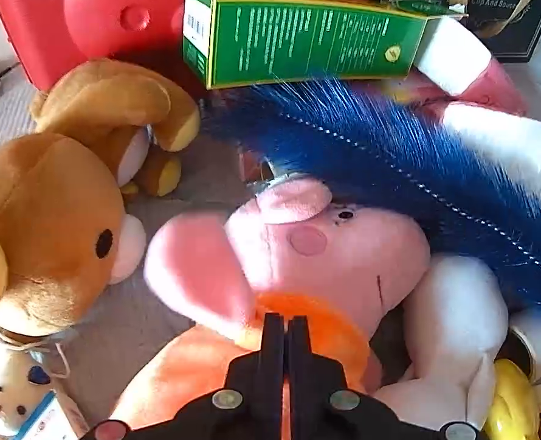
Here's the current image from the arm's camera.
Seen from the camera, pixel (392,369) lies at a depth of 195 mm.
The depth of pixel (456,143) is 177 mm.
From the camera, pixel (444,191) is more distant than pixel (67,428) by 42 mm.
